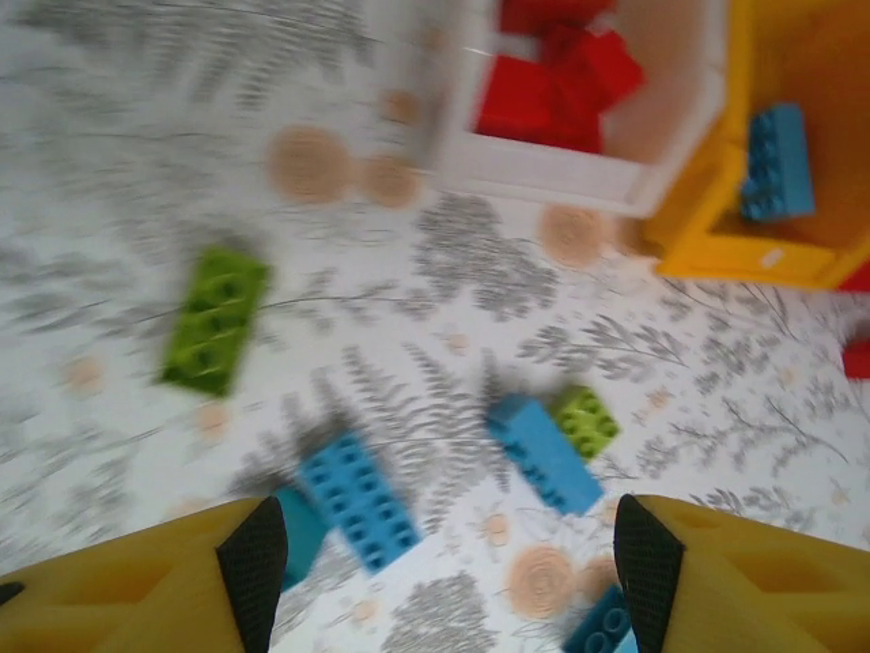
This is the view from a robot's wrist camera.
Question: If you measured the green brick at x=212, y=329 with a tape, what would you get along its longest side (cm)? Round it. Just the number.
Answer: 6

Question: Tell me the distance between the green brick at x=212, y=329 and the white plastic bin at x=674, y=37. Measure in cm. Round it. Just the number.
Answer: 26

Question: Depth of the blue brick at x=351, y=493 from the viewer (cm)? Round it. Just the number.
Answer: 24

Question: Check whether the green brick at x=212, y=329 measures more than 4 cm from side to side. (Y/N)
Answer: N

Question: Width of the blue brick at x=351, y=493 please. Measure in cm. Round it. Just the number.
Answer: 3

Question: Can you tell how far the white plastic bin is from the camera (cm)? Round it. Just the number.
Answer: 26

